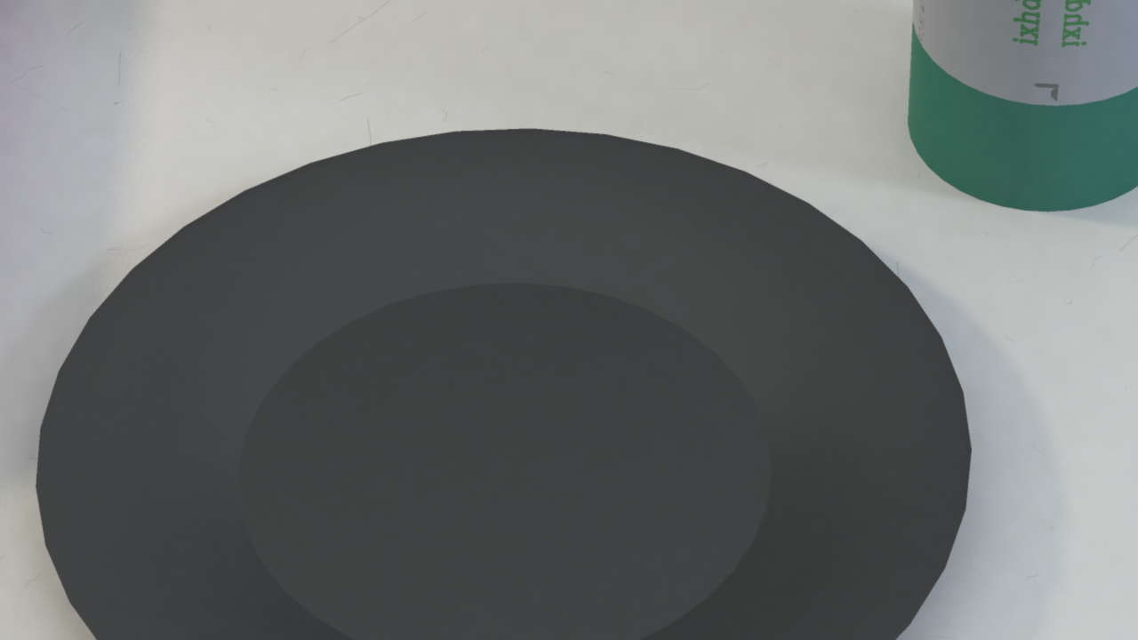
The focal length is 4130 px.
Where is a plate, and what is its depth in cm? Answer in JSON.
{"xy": [506, 411], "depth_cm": 111.0}
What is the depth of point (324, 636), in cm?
105.2
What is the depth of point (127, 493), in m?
1.080
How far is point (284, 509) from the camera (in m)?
1.086
